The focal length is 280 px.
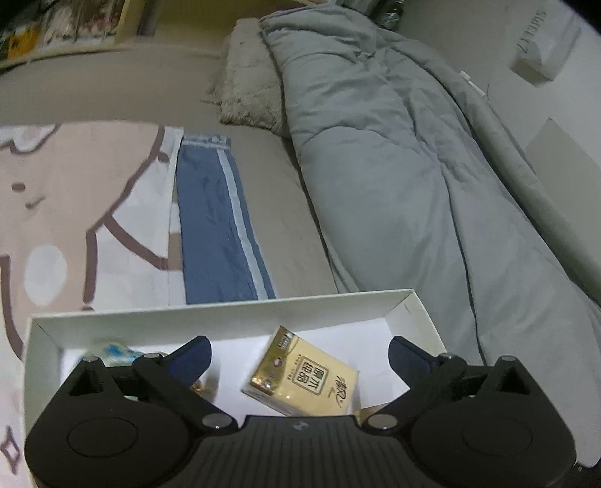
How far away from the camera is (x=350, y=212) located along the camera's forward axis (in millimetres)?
313

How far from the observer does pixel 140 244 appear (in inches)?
8.48

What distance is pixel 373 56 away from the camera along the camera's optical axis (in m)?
0.452

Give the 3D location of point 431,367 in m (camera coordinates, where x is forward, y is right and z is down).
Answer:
(0.099, 0.053, 0.038)

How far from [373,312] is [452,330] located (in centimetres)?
8.0

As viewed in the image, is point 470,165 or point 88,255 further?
point 470,165

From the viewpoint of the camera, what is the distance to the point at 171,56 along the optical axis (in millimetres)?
546

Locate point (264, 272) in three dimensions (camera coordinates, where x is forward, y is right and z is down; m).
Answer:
(0.273, -0.035, -0.001)

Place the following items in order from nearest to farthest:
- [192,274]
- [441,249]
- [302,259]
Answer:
[192,274], [441,249], [302,259]

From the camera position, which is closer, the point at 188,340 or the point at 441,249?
the point at 188,340

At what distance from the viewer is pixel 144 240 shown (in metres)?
0.219

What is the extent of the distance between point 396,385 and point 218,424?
22.0cm

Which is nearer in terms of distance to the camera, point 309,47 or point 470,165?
point 470,165

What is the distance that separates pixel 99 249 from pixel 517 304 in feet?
1.275

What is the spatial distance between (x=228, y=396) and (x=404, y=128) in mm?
435

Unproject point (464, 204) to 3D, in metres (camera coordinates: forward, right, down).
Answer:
(0.285, 0.196, -0.083)

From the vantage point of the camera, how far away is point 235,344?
20.4cm

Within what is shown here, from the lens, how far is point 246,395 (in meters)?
0.184

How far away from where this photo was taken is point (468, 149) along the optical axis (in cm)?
38.6

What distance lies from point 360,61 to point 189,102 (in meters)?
0.353

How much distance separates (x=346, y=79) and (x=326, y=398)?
0.460 meters

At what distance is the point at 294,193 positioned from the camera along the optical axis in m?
0.398

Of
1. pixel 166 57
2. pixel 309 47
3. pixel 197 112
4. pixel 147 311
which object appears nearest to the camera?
pixel 147 311
